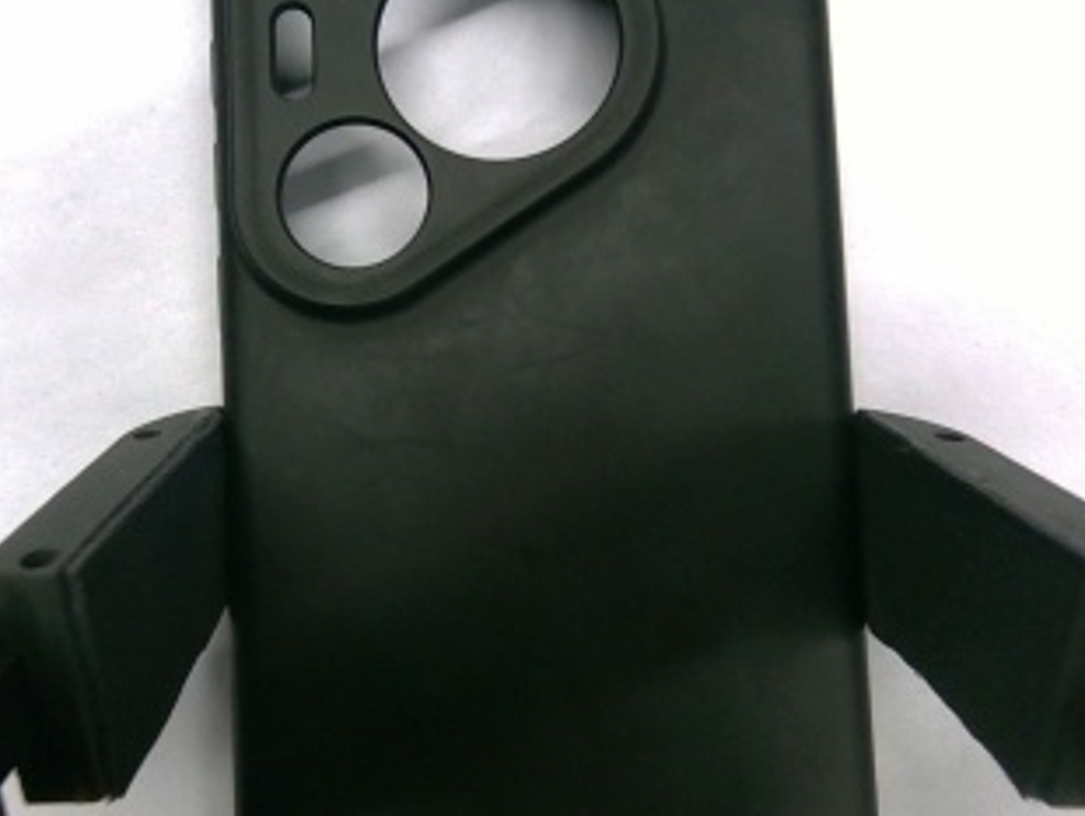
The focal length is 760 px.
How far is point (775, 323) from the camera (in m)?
0.084
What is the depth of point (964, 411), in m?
0.100
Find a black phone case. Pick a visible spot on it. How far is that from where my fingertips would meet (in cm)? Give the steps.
Where the fingertips would meet: at (537, 446), depth: about 11.4 cm
Black phone case: at (547, 611), depth: about 8.2 cm
Forward = object depth - fingertip depth = 8.2 - 11.4 = -3.2 cm
Right of the fingertips: about -0.1 cm
Down from the fingertips: about 1.6 cm
Total distance = sqrt(forward^2 + right^2 + down^2) = sqrt((-3.2)^2 + (-0.1)^2 + 1.6^2) = 3.6 cm
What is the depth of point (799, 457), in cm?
8.3
